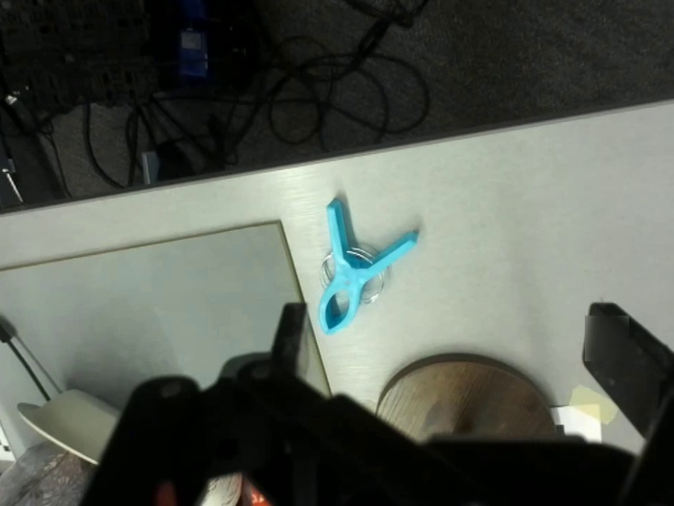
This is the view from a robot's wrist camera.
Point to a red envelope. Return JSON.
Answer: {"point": null}
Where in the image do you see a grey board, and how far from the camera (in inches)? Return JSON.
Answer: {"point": [173, 296], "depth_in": 20}
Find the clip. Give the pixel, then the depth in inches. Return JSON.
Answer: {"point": [349, 275], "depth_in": 18}
